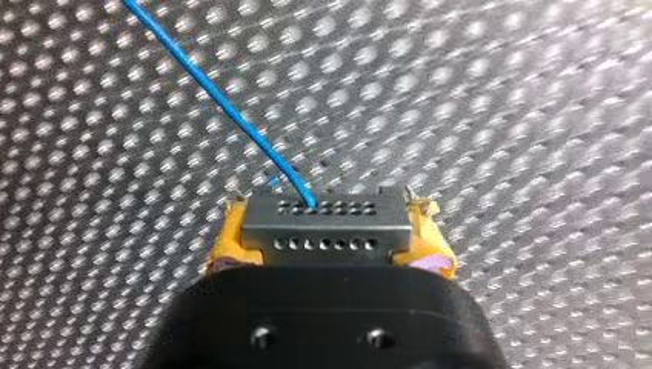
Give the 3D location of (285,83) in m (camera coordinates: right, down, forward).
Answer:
(-0.024, -0.064, 0.276)

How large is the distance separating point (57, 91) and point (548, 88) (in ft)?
0.98

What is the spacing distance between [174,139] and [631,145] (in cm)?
27.4

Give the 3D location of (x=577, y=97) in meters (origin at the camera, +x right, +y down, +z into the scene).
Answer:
(0.140, -0.051, 0.255)

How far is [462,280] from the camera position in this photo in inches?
12.20

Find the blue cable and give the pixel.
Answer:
(223, 99)

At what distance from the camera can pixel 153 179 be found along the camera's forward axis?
315mm

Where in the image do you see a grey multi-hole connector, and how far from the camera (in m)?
(326, 226), 0.113 m

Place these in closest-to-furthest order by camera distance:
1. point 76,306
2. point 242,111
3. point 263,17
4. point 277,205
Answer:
point 277,205 < point 263,17 < point 242,111 < point 76,306

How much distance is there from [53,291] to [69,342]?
0.05 meters

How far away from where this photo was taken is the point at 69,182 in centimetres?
32.5

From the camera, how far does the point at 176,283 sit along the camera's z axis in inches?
13.67

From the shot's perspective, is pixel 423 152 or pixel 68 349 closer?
pixel 423 152

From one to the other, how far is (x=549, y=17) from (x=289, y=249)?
20.7cm

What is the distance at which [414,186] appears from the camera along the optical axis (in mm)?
290

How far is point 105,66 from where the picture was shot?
0.29m

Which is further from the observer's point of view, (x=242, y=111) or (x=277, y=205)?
(x=242, y=111)

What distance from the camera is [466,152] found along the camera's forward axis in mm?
276

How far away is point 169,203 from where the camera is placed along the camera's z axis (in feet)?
1.05
